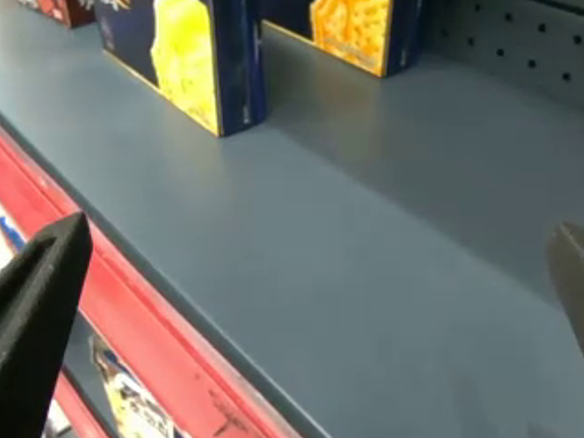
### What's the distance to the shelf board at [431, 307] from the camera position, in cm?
26.0 cm

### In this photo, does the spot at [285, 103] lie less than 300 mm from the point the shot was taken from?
No

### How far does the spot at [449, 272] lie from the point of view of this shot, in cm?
27.5 cm

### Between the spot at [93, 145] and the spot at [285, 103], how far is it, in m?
0.122 m

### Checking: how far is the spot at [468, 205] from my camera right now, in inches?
12.2 in

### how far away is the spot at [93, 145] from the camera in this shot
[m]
0.356 m

